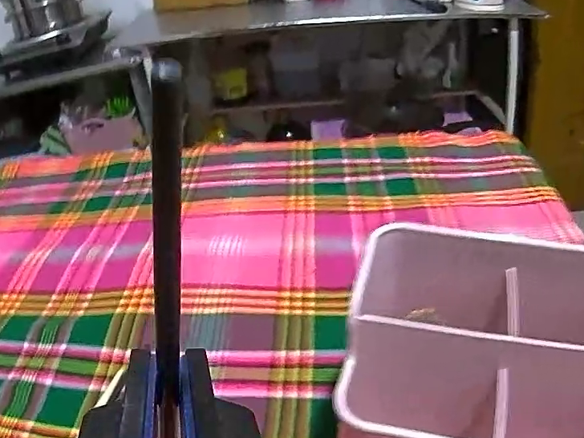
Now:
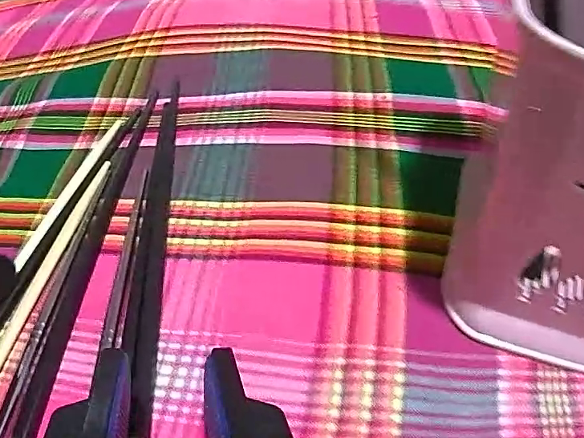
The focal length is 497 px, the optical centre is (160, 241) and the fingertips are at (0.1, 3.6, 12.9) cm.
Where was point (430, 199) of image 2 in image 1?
[328, 436]
